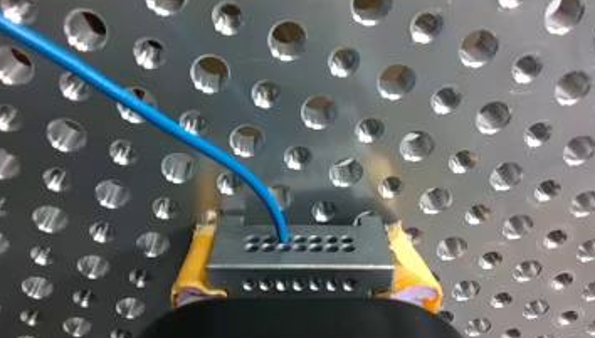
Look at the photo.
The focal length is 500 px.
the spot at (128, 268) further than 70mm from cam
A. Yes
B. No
A
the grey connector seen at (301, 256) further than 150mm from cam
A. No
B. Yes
A
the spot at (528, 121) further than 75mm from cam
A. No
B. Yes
B
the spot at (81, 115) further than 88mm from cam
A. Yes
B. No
A
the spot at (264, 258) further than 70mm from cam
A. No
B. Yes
B
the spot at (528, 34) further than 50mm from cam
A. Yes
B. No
A
